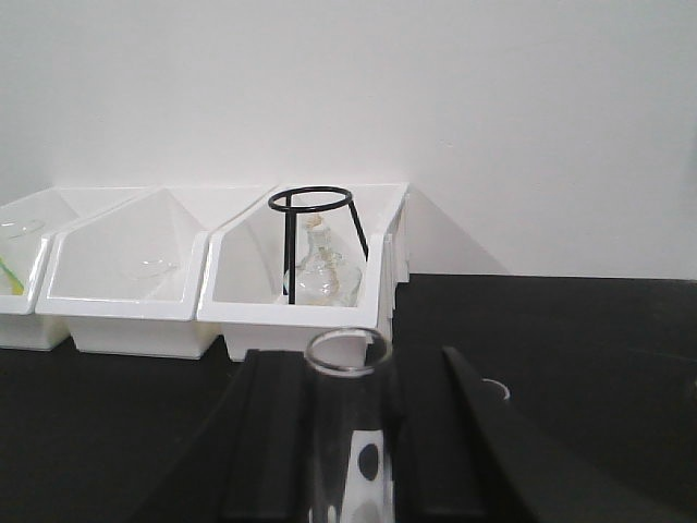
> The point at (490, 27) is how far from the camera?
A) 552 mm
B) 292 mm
A
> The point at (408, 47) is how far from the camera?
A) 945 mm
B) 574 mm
B
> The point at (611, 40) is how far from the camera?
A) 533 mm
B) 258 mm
A
